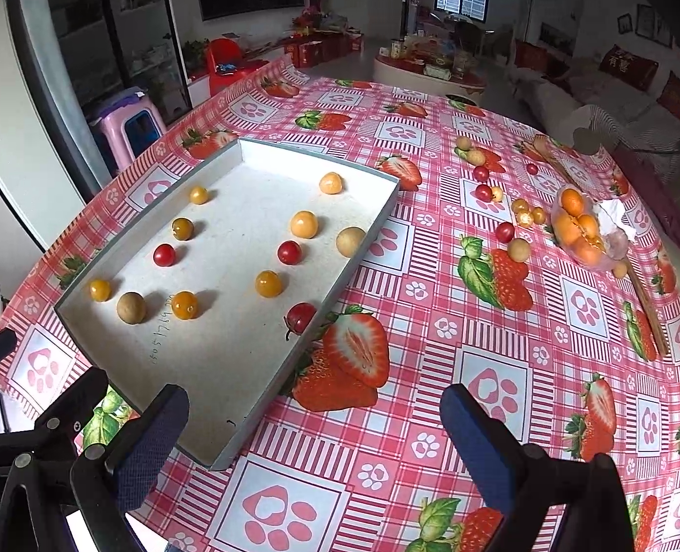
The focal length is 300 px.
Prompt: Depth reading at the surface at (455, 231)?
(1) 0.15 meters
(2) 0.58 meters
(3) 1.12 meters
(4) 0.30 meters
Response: (4) 0.30 meters

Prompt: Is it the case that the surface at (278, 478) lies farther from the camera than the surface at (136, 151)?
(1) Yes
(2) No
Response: (2) No

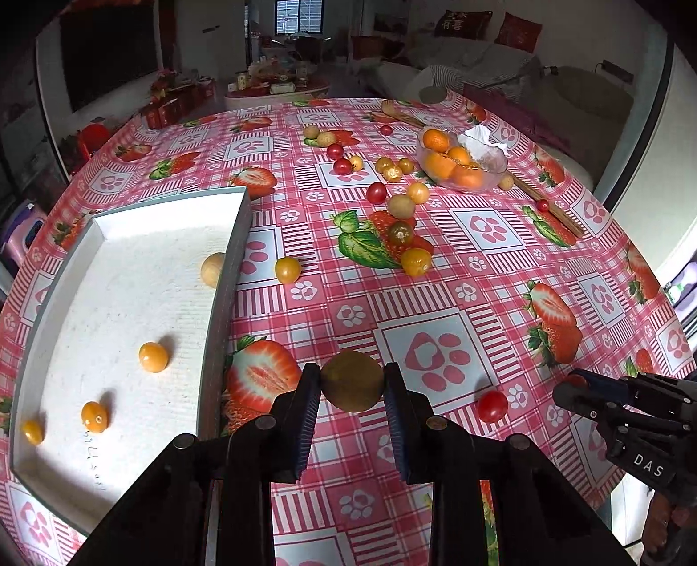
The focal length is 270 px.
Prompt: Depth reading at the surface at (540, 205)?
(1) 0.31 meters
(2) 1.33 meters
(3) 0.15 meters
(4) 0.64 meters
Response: (1) 0.31 meters

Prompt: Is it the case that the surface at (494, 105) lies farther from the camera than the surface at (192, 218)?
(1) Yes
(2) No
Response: (1) Yes

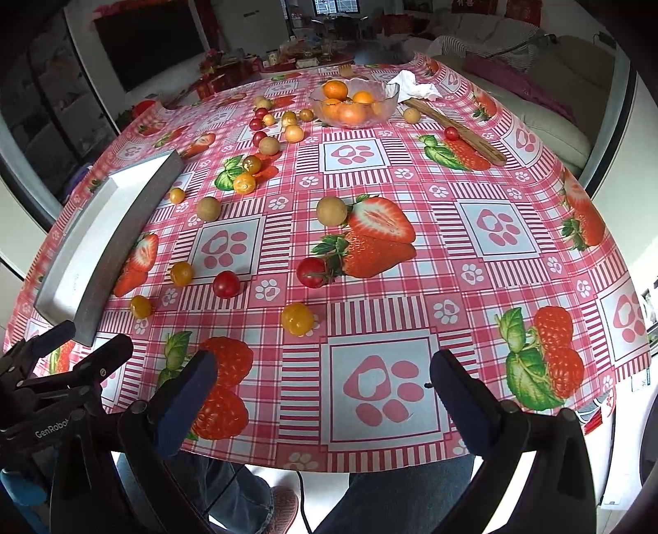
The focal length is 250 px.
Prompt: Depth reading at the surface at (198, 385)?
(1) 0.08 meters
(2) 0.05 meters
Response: (1) 0.08 meters

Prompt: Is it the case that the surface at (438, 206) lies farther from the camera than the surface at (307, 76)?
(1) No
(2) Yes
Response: (1) No

